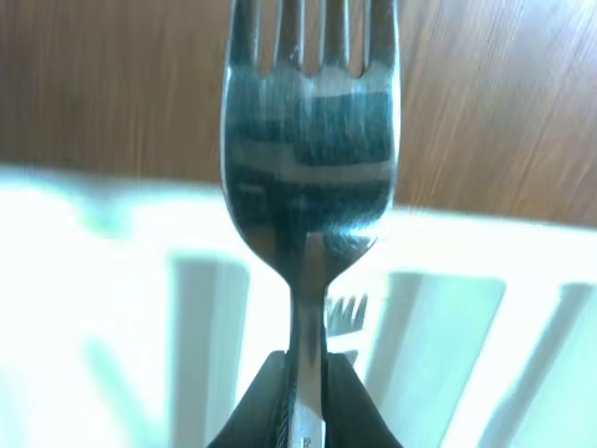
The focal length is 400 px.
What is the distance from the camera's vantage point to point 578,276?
0.221 m

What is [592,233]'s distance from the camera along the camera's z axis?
0.214 meters

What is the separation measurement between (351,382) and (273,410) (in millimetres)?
17

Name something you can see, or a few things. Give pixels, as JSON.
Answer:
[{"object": "fork", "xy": [307, 187]}]

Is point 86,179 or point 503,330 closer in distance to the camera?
point 86,179

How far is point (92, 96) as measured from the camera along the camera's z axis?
0.151m

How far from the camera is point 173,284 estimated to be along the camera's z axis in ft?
0.601

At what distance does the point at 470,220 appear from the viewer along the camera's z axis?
19.8 centimetres

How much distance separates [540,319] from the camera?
9.11 inches

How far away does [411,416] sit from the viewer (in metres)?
0.249

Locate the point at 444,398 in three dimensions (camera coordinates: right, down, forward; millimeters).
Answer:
(91, 108, 248)

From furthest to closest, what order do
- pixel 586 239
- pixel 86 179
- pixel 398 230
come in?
pixel 586 239
pixel 398 230
pixel 86 179

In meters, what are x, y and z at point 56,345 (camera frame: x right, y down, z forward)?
(-0.113, 0.057, 0.190)

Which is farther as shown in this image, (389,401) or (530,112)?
(389,401)

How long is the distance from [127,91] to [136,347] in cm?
11.9

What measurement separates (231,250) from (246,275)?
0.015m

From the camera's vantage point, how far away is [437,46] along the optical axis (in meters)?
0.161

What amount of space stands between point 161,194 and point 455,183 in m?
0.133
